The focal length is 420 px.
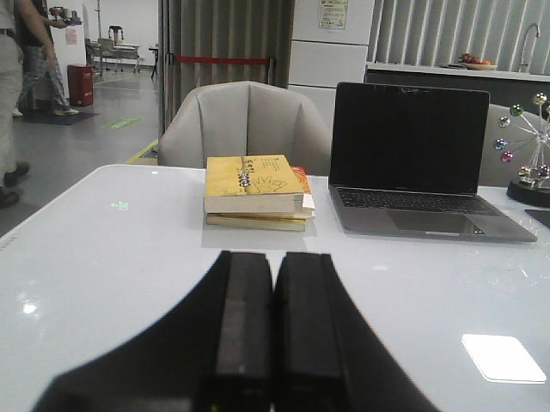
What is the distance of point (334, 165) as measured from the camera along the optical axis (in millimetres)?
840

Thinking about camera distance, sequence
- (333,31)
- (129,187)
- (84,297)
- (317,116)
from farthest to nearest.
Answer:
(333,31)
(317,116)
(129,187)
(84,297)

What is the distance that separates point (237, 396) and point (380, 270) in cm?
50.6

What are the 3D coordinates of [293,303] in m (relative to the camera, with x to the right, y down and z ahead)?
(0.004, 0.024, 0.088)

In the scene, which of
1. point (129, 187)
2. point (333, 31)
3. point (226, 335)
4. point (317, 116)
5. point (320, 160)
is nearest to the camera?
point (226, 335)

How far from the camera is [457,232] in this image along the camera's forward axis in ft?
2.171

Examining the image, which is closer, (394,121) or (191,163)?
(394,121)

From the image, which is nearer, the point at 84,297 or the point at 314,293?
the point at 314,293

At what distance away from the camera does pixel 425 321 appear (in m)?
0.450

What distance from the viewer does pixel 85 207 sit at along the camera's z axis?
0.685m

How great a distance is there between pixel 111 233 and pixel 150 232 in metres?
0.054

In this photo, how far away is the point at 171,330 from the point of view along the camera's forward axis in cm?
7.6

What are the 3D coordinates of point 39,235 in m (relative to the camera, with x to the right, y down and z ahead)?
(-0.325, 0.067, 0.583)

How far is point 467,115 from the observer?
2.718 ft

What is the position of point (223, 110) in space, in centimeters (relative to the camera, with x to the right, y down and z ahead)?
(-14.7, -21.7, 119.3)

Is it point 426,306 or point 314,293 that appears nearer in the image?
point 314,293

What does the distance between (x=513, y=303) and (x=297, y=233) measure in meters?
0.291

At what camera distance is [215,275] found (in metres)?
0.101

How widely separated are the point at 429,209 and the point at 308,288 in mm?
704

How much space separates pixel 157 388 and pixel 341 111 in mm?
794

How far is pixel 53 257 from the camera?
531 millimetres

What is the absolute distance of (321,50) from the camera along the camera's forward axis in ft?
10.735

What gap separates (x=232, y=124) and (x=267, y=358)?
3.808 ft
